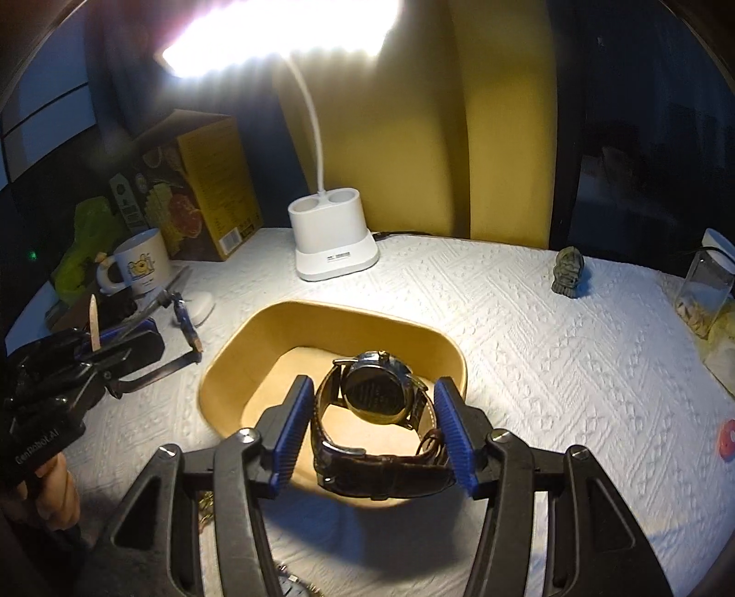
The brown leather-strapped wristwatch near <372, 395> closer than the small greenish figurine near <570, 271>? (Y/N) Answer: Y
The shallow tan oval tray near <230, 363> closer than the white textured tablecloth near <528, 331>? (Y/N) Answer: Y
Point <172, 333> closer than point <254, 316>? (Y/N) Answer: N
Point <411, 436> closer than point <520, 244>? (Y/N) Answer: Y
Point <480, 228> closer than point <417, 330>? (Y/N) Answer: N
